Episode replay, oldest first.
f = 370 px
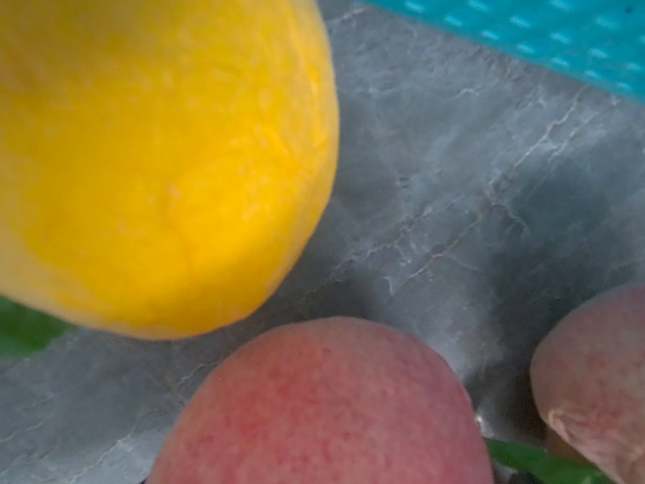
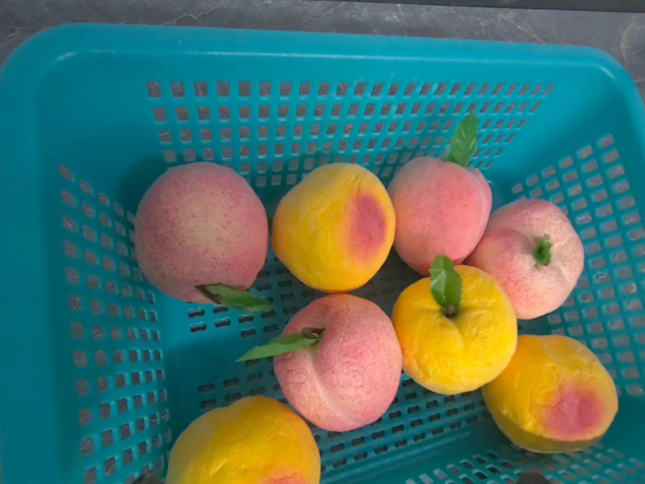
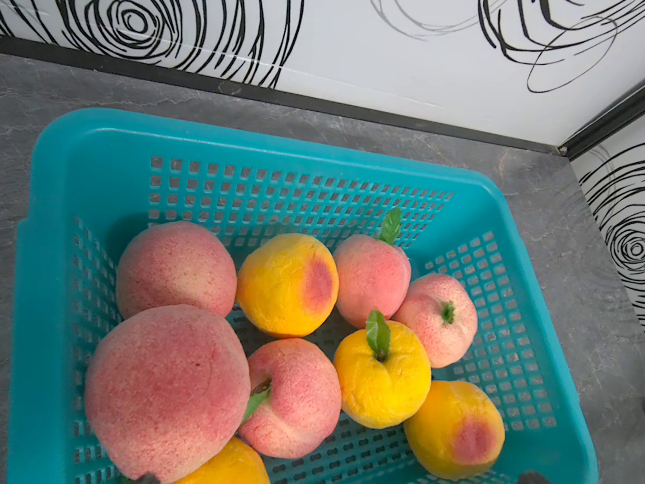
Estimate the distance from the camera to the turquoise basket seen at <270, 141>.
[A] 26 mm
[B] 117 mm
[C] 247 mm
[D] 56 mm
C
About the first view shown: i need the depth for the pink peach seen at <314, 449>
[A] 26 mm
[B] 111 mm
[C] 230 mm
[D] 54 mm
D
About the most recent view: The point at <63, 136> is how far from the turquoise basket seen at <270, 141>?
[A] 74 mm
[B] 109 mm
B
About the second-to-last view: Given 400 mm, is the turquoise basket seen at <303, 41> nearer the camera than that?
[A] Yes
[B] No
A
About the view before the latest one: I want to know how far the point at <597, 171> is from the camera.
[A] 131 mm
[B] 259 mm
B
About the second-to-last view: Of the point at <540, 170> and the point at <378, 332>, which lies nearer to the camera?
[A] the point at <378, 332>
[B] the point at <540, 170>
A
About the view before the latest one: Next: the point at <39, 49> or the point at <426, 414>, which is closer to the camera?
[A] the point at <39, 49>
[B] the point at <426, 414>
A
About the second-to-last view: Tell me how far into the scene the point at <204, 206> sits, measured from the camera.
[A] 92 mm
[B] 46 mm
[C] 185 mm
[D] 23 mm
C
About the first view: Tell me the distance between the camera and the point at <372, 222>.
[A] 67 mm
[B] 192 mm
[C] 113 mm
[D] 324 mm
C
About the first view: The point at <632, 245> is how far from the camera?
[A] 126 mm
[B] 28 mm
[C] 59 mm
A
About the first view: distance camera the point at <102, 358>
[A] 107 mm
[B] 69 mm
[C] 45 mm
A
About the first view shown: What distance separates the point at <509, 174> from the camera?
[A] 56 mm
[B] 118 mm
B
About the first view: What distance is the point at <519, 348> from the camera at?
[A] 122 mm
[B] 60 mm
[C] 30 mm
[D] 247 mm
A
